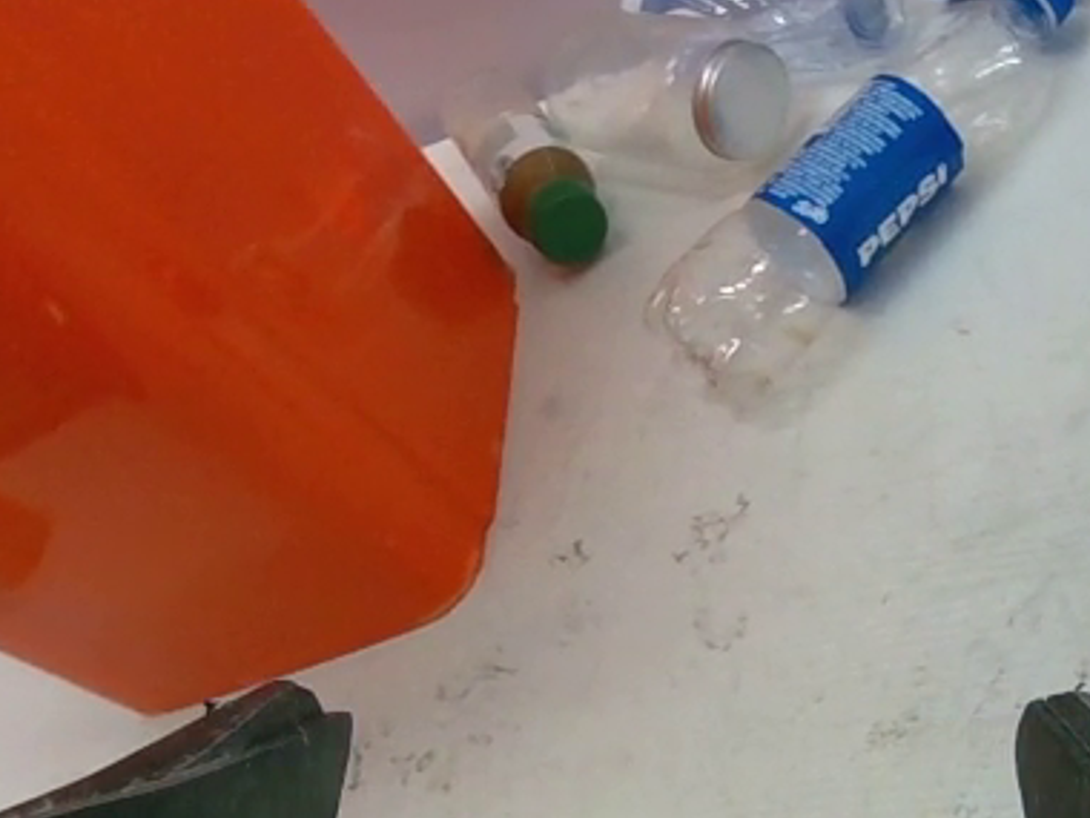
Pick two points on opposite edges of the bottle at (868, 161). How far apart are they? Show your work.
True size ≈ 5.3 cm
Edge pixels: (830, 122), (922, 217)
Size in pixels = √((922 − 830)² + (217 − 122)²) = 132 px
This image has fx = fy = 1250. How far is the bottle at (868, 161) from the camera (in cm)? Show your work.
Depth = focal length × true size / size in pixels = 1250 × 5.3 / 132 = 50.2 cm
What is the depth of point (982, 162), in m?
0.537
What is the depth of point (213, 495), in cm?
47.8
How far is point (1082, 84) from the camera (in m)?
0.531
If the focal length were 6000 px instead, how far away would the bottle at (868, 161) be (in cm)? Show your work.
Depth = focal length × true size / size in pixels = 6000 × 5.3 / 132 = 240.9 cm
